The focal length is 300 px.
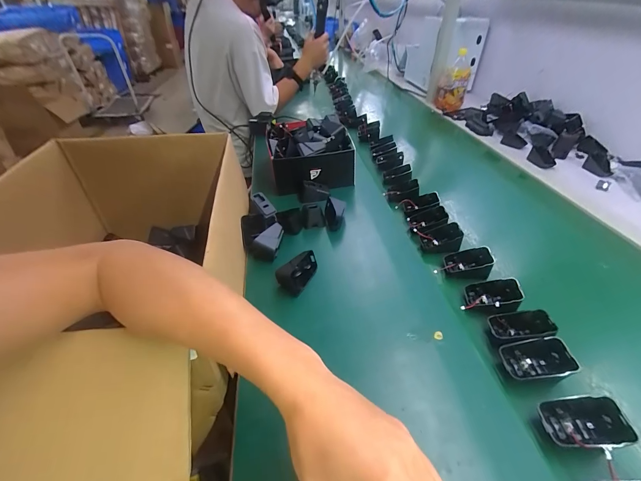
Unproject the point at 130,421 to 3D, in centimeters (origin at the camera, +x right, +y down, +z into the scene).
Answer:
(-17.7, 16.9, 28.4)

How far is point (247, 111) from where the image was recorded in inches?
45.38

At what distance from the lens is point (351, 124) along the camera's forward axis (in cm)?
106.3

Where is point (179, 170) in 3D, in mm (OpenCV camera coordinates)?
(-325, -162, 701)

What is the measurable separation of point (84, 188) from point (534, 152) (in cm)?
114.4

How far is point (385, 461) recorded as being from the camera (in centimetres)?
17.3

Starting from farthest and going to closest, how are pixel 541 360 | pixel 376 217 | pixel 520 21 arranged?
pixel 520 21
pixel 376 217
pixel 541 360

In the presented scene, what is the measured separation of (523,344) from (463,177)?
0.93 m

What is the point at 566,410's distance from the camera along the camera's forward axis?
314mm

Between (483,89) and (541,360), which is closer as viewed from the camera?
(541,360)

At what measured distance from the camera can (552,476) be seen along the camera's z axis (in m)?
0.29

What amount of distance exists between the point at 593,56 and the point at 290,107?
1.14 metres

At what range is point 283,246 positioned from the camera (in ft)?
1.88

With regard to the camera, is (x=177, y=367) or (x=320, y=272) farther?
(x=320, y=272)

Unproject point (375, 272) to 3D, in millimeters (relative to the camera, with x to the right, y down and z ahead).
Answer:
(89, 53, 494)

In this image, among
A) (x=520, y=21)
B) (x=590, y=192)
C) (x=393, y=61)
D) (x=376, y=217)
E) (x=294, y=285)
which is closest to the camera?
(x=294, y=285)

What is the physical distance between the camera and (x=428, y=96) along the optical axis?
4.297 ft

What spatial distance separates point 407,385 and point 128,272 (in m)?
0.32

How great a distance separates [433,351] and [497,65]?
1417 mm

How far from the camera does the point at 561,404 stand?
31.6cm

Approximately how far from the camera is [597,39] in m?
1.07

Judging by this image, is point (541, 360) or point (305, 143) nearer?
point (541, 360)

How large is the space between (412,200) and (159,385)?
1.765 ft
